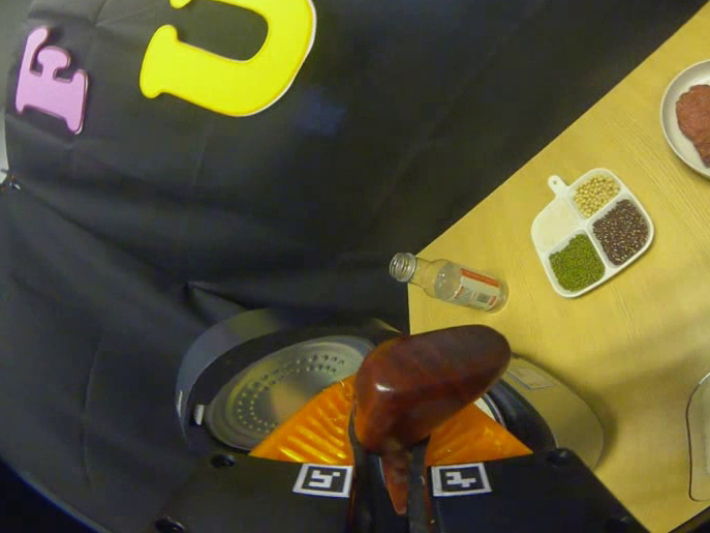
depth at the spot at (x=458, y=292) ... 441 mm
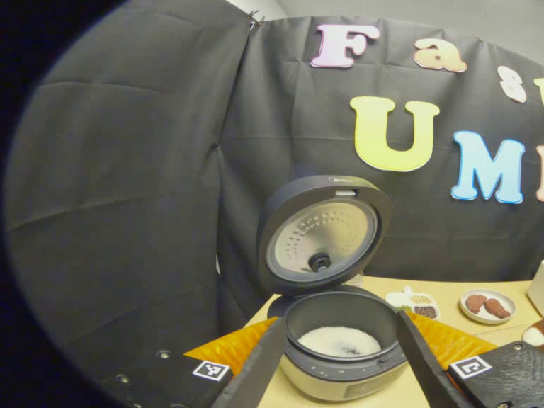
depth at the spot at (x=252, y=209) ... 956 mm
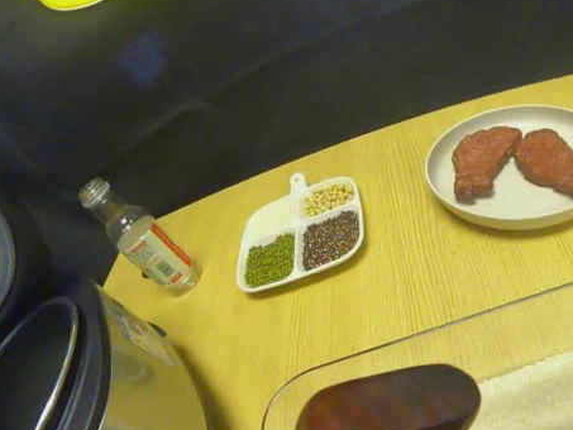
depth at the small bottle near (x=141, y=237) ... 459 mm
